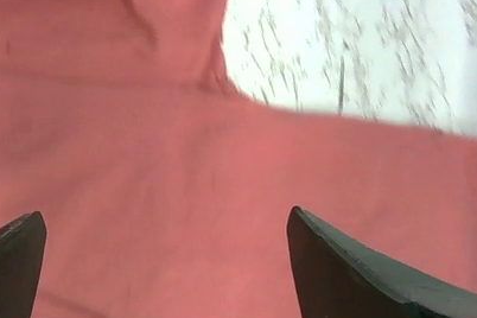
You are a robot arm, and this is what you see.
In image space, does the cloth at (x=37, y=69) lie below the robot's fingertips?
No.
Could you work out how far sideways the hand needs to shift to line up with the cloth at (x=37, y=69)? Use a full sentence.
To be in line with the cloth at (x=37, y=69), the fingertips should slide 3.0 inches to the left.
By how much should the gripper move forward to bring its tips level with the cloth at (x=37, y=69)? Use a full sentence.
The axial distance from the jaws to the cloth at (x=37, y=69) is 5.6 inches.
